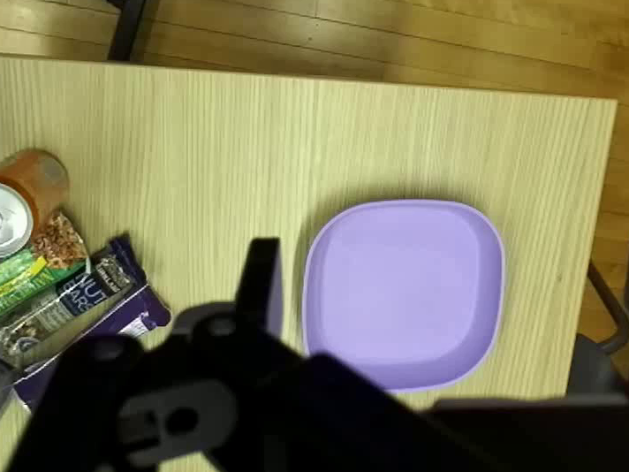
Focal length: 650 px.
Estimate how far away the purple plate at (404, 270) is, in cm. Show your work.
Physical span ≈ 18.6 cm
Edges: (304, 287), (500, 301)
Span in pixels = √((500 − 304)² + (301 − 287)²) = 196 px
Depth = focal length × physical span / span in pixels = 650 × 18.6 / 196 = 61.7 cm
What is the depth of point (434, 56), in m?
1.394
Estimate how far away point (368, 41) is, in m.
1.363
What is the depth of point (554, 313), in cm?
64.0
